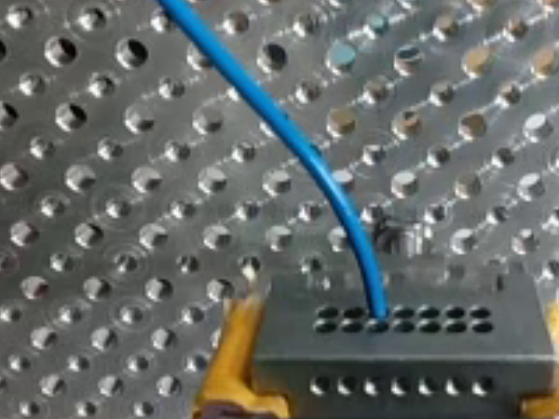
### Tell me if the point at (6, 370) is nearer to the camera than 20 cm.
No

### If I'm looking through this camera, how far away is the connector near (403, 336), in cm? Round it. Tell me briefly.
The connector near (403, 336) is at a depth of 11 cm.

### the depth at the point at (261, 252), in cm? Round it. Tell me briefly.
The distance between the lens and the point at (261, 252) is 28 cm.

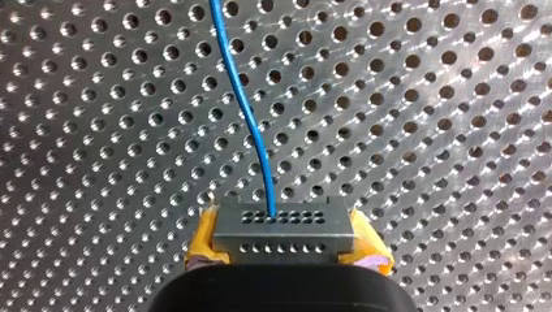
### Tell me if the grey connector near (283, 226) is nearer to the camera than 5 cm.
No

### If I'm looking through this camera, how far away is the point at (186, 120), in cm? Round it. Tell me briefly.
The point at (186, 120) is at a depth of 26 cm.

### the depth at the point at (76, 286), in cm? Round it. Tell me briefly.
The distance between the lens and the point at (76, 286) is 32 cm.

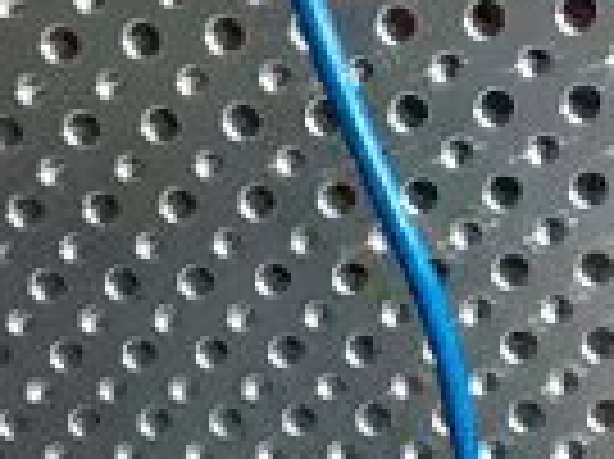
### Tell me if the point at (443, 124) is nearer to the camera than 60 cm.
Yes

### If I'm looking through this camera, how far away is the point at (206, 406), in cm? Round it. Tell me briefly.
The point at (206, 406) is at a depth of 36 cm.

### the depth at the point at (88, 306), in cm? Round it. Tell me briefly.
The distance between the lens and the point at (88, 306) is 36 cm.

